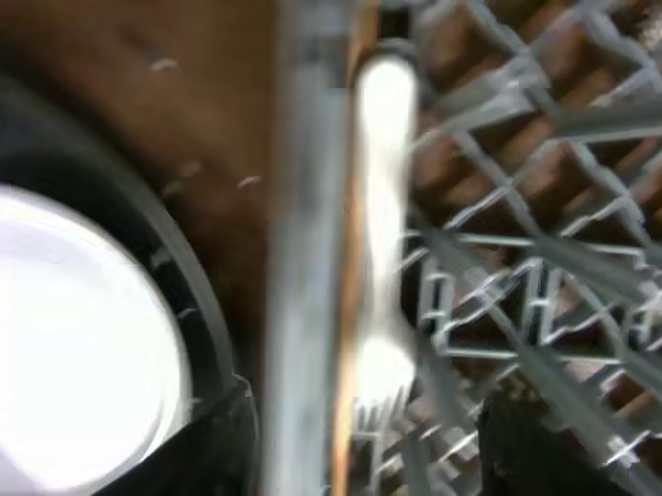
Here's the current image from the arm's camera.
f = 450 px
| required lateral move for the white plate seen at (55, 394) | Left. |
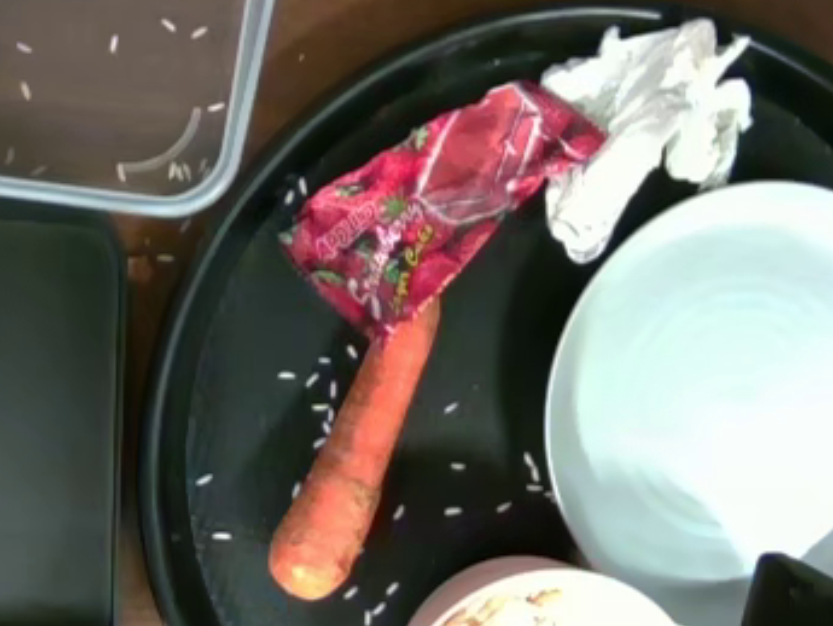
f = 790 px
| required lateral move for the round black tray seen at (232, 429) | Left. |
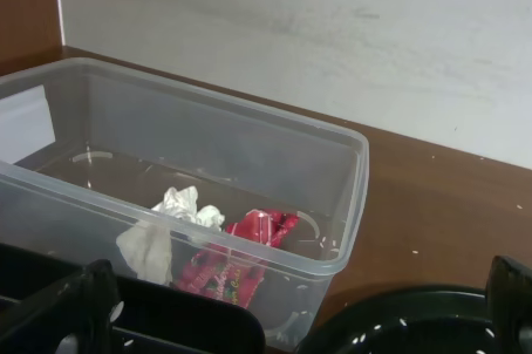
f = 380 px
| required lateral move for the red wrapper seen at (217, 278) | Left. |
